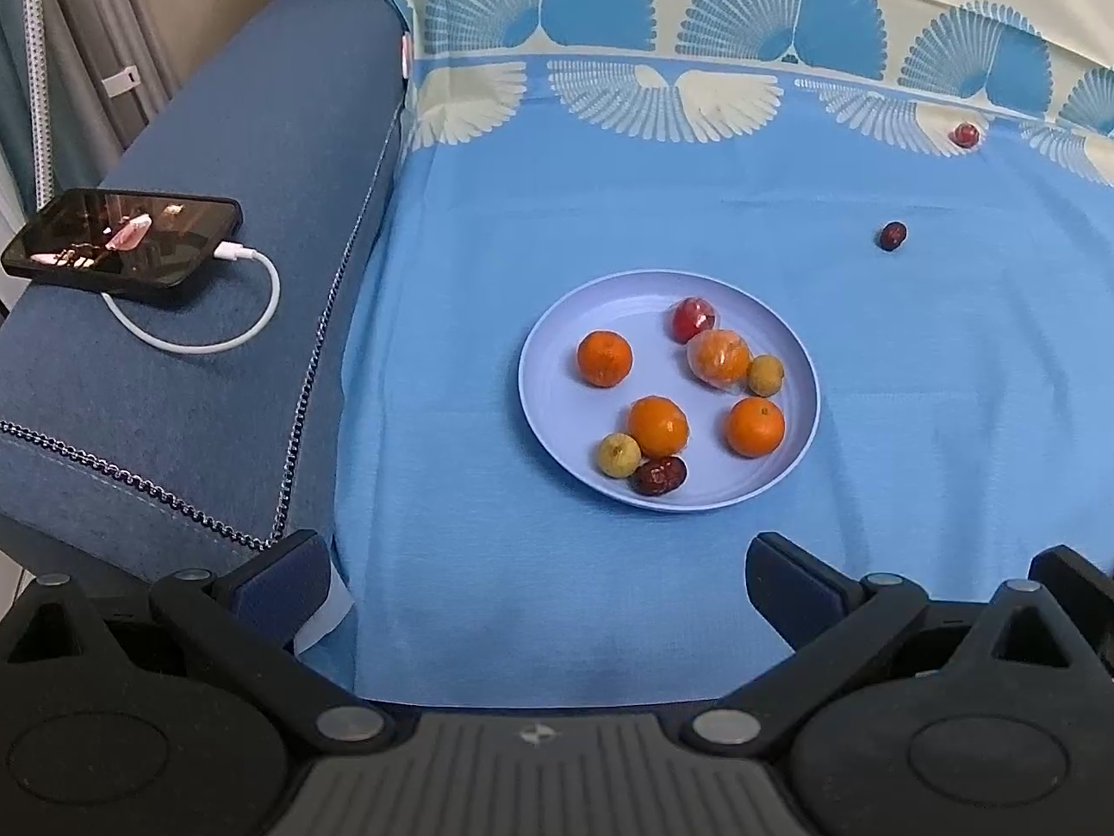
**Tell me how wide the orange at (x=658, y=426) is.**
roughly 32 mm

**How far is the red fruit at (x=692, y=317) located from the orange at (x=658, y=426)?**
roughly 102 mm

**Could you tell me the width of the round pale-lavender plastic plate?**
roughly 198 mm

